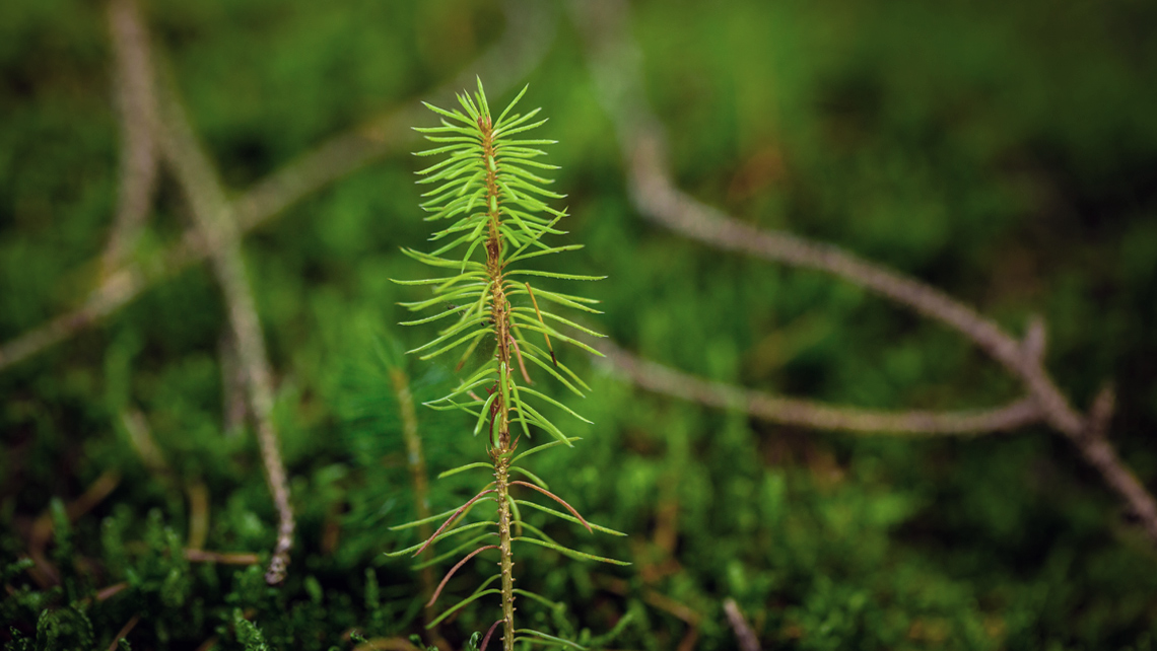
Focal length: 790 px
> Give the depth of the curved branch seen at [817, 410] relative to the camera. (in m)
About 0.143 m from the camera.
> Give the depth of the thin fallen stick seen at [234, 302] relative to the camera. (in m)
About 0.146 m from the camera.
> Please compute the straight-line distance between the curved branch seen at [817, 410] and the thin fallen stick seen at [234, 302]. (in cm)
approx 10.8 cm
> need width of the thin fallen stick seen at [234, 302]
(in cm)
Looks like 0.5 cm.
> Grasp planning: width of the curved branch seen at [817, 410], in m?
roughly 0.004 m
